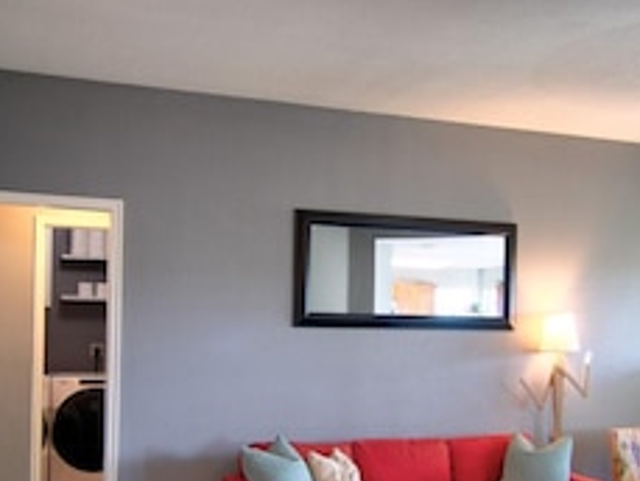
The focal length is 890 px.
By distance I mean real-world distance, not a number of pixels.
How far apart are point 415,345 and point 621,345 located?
161 cm

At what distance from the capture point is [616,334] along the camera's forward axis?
6163mm

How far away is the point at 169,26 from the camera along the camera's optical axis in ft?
13.5

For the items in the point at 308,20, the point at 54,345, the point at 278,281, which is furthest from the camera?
the point at 54,345

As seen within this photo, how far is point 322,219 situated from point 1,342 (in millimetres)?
2226

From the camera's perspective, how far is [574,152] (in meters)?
6.17

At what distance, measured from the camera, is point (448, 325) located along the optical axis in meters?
5.71

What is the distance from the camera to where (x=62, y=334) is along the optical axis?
23.1ft

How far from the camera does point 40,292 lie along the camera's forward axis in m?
5.86

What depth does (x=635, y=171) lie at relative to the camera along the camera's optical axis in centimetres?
633

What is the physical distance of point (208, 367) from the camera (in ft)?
16.8

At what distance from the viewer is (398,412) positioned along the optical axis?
553cm

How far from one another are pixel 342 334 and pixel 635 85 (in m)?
2.18

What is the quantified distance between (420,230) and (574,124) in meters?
1.23

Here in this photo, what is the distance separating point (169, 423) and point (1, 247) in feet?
5.69

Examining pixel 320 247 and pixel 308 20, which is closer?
pixel 308 20

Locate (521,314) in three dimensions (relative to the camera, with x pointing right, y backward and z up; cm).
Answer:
(136, -593, -51)

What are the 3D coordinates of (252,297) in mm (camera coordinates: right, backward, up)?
(-390, -5265, -350)

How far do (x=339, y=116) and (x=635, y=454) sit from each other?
2909mm

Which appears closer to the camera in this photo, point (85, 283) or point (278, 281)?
point (278, 281)

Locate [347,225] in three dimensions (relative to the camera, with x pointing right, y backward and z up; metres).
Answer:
(0.18, -5.50, 0.08)

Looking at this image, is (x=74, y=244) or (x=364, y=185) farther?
(x=74, y=244)

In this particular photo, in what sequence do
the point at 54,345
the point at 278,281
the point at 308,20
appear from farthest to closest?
the point at 54,345
the point at 278,281
the point at 308,20
